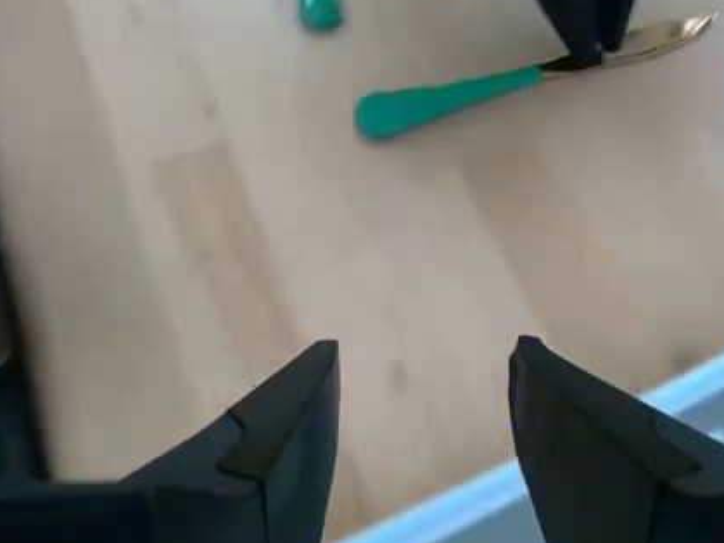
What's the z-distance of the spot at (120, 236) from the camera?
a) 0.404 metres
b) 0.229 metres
b) 0.229 metres
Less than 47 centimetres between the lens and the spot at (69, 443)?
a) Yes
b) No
a) Yes
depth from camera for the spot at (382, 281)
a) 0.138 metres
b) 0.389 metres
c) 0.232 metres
c) 0.232 metres
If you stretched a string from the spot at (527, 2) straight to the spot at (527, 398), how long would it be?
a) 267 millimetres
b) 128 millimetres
a) 267 millimetres
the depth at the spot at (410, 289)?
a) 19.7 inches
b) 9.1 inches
b) 9.1 inches
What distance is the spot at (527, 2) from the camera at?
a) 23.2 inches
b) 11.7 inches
b) 11.7 inches
